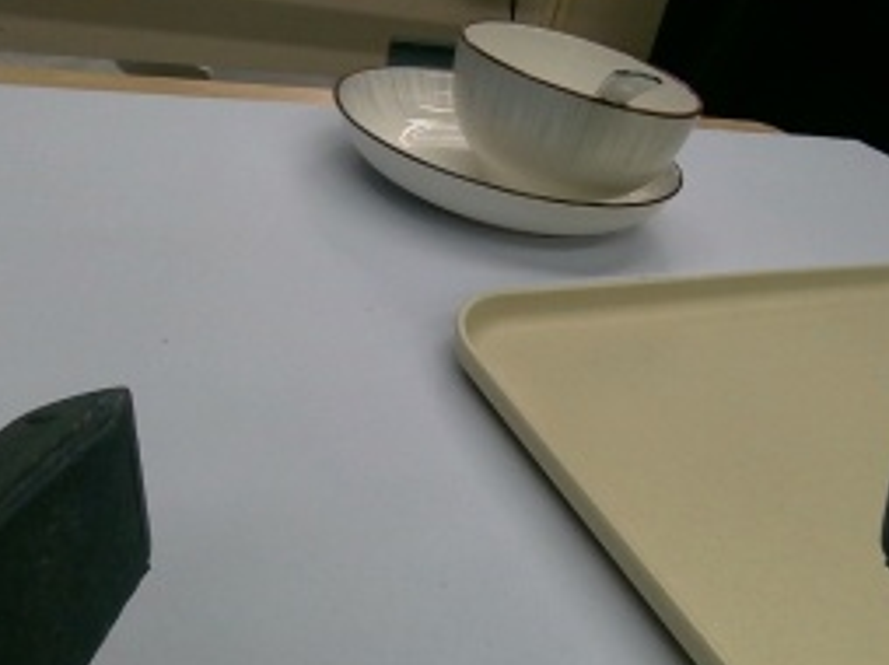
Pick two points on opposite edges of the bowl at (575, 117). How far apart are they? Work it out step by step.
Actual size ≈ 10.1 cm
Edges: (457, 81), (677, 149)
Apparent size = √((677 - 457)² + (149 - 81)²) = 230 px
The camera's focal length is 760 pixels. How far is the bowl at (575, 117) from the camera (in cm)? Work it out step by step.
Depth = focal length × actual size / apparent size = 760 × 10.1 / 230 = 33.4 cm
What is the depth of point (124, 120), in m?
0.364
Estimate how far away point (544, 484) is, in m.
0.217
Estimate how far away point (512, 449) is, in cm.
22.6
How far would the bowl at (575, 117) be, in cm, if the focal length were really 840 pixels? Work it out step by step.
Depth = focal length × actual size / apparent size = 840 × 10.1 / 230 = 36.9 cm
